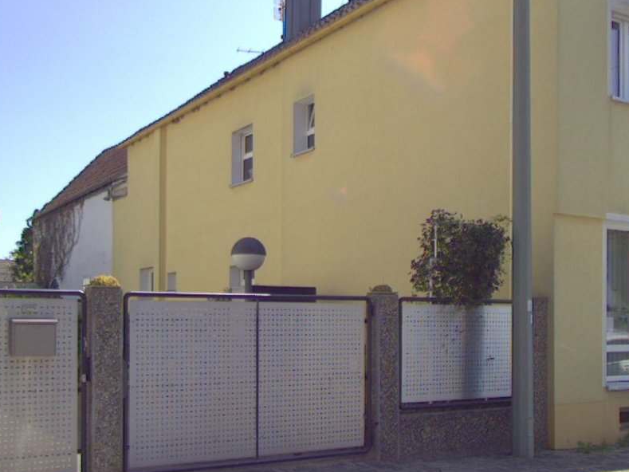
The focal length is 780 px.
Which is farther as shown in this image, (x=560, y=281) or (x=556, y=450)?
(x=560, y=281)

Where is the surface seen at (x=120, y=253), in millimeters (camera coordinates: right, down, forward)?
(-5853, 500, 23374)

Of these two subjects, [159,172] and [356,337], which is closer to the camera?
[356,337]

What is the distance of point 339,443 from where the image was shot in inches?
342

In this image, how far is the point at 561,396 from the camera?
33.1 ft

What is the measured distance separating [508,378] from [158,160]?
13.7 metres

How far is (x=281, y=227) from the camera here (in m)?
15.5

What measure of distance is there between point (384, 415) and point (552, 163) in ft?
12.7

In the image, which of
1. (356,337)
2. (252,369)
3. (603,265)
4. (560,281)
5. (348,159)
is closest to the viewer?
(252,369)

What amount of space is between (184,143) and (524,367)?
12527 mm

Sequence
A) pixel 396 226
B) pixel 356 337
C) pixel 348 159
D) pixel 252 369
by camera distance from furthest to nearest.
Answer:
pixel 348 159, pixel 396 226, pixel 356 337, pixel 252 369

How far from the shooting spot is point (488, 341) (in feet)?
32.0

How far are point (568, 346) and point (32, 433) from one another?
22.2 ft

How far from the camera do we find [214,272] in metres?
18.1

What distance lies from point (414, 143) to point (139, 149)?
473 inches

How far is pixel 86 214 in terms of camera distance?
2633cm

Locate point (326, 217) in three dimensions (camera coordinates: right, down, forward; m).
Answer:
(0.19, -0.31, 14.23)

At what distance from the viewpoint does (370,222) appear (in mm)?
13148

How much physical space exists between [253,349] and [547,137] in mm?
4849

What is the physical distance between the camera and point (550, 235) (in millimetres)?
10161

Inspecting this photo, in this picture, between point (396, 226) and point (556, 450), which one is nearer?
point (556, 450)

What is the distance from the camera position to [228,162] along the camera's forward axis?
1783 cm

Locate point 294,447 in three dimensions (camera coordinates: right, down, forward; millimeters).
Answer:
(-211, 2117, 8025)
